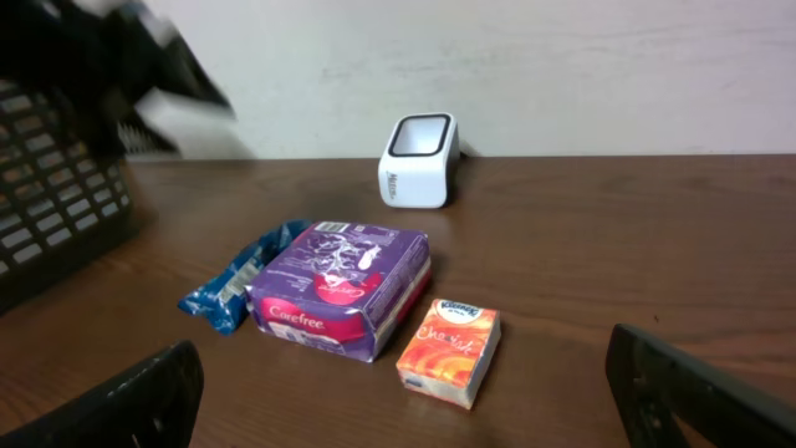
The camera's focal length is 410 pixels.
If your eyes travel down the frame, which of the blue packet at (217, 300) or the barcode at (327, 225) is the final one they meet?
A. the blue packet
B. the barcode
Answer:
A.
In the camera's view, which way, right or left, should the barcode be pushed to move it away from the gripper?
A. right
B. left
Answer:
B.
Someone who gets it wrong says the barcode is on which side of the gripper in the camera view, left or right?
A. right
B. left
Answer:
A.
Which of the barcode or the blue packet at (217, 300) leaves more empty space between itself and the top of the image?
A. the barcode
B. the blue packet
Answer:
B.
